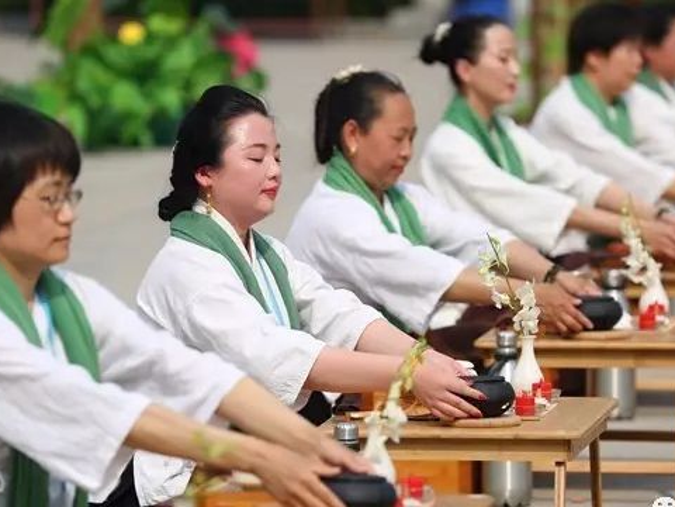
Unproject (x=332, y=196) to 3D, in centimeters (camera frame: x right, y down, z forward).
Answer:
(-1, -15, 1139)

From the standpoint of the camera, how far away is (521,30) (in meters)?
30.9

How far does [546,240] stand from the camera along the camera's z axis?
46.1 ft

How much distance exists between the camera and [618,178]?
15787mm

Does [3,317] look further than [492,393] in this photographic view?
No

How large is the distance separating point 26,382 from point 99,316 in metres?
0.36

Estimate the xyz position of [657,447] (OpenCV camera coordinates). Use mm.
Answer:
(1050, 635, 13893)

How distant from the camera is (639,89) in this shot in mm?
16903

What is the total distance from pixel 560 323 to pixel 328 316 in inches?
66.4

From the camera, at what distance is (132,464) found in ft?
31.7

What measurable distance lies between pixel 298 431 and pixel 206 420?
19cm

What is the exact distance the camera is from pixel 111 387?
23.9ft

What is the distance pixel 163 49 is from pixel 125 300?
9526mm

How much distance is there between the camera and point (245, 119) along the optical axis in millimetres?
9301

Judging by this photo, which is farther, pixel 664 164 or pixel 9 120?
pixel 664 164

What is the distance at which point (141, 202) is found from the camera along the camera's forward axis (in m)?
22.6

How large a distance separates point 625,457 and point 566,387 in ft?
1.84

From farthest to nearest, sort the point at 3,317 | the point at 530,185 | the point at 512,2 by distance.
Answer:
the point at 512,2 > the point at 530,185 > the point at 3,317

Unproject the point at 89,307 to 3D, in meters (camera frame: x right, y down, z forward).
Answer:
(-0.44, 0.10, 7.58)

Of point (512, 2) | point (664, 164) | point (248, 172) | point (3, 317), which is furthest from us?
point (512, 2)

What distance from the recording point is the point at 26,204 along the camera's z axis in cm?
735

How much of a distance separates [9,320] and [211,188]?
209 cm
